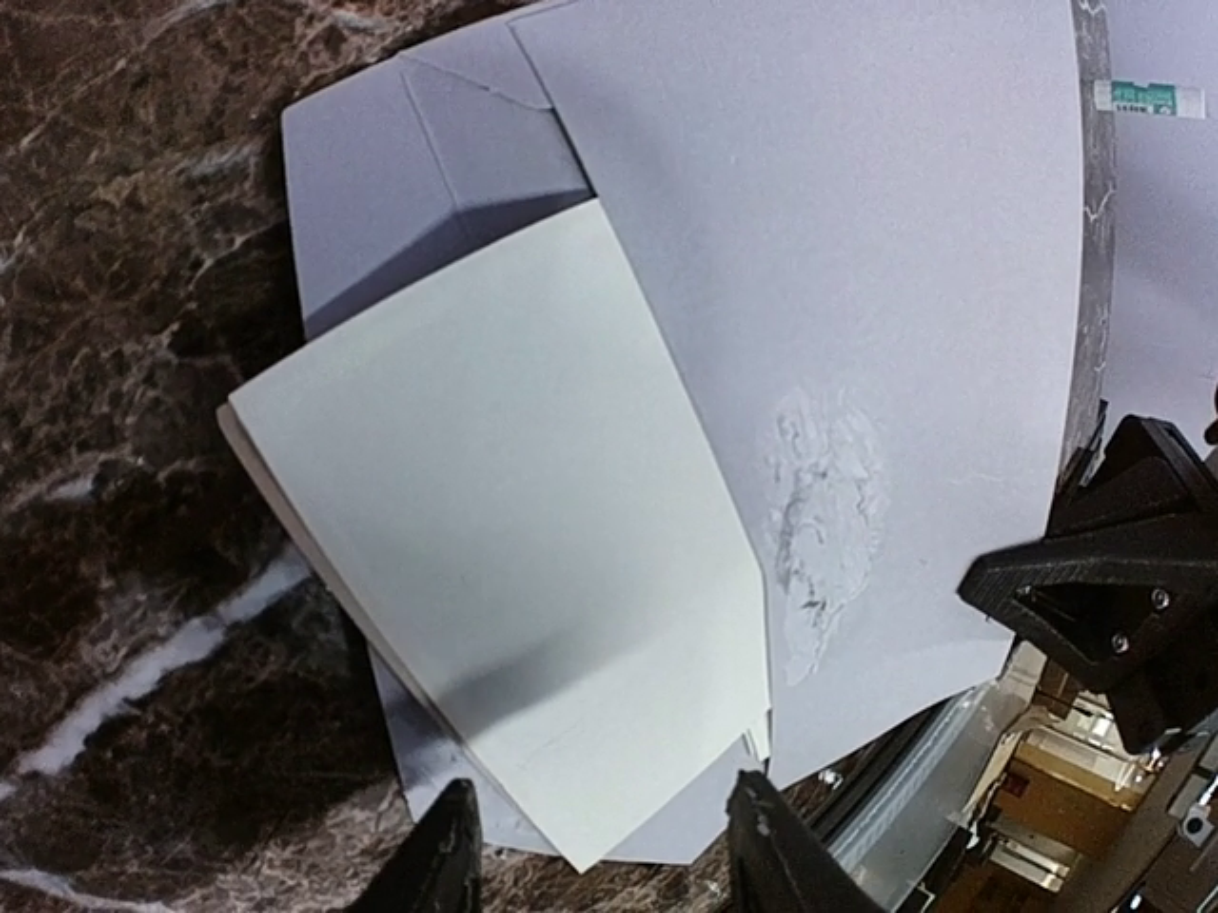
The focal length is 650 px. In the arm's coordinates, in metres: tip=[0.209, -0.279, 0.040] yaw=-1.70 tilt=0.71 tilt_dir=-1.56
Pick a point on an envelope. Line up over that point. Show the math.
Envelope: at (840, 185)
Going straight down, the gripper lands at: (533, 741)
Gap right in the image ≈ 0.050 m
Gap up in the image ≈ 0.092 m
Image right, in the arm's axes = (cos(yaw), sin(yaw)) = (cos(-1.70), sin(-1.70)) = (-0.129, -0.992)
Image up, in the arm's axes = (-sin(yaw), cos(yaw)) = (0.992, -0.129)
Move = gap right × image right + gap up × image up = 0.050 × (-0.129, -0.992) + 0.092 × (0.992, -0.129) = (0.085, -0.061) m
New position = tip + move = (0.209, -0.279) + (0.085, -0.061) = (0.294, -0.340) m
Length of the move = √(0.085² + (-0.061)²) = 0.105 m
Lined up before the move (within 0.02 m)? 0.105 ≥ 0.02, so no
